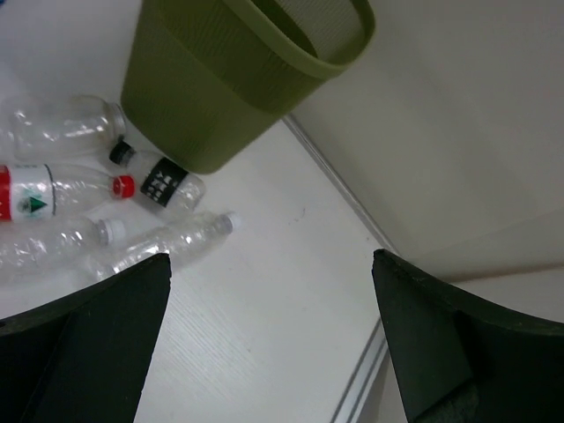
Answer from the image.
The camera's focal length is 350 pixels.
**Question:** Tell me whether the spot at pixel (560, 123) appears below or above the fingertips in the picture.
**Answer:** above

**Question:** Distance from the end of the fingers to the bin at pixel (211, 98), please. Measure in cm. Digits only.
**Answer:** 32.2

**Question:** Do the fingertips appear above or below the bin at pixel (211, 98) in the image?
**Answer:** below

